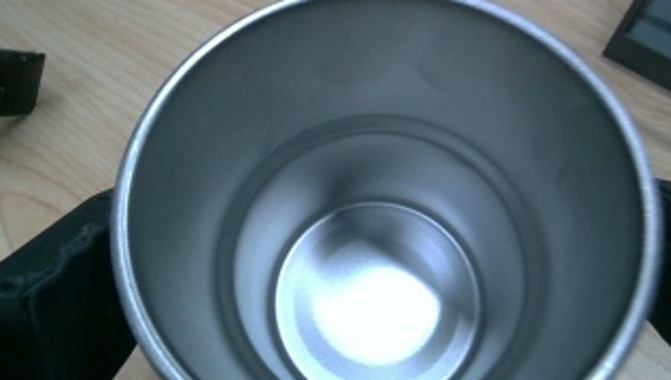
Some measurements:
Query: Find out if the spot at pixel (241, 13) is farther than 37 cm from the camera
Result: No.
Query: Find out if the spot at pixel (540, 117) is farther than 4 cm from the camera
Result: Yes.
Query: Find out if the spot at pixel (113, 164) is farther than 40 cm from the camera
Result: No.
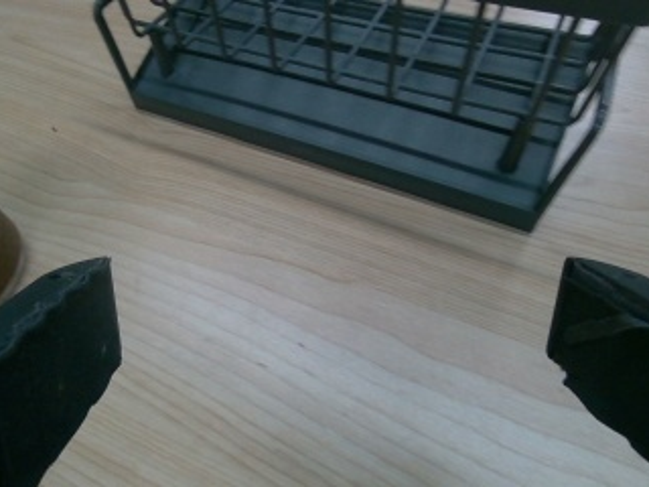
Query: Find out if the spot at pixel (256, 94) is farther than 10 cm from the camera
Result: Yes.
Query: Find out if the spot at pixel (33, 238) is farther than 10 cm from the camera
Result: Yes.
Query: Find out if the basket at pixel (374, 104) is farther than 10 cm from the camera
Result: Yes.
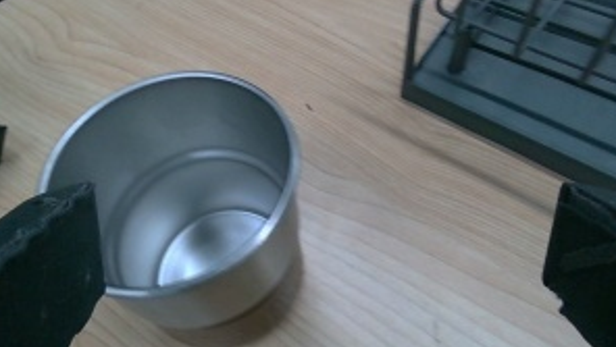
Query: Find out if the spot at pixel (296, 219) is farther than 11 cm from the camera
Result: Yes.
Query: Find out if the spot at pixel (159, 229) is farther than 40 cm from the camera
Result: No.
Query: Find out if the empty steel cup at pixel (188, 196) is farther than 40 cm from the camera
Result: No.
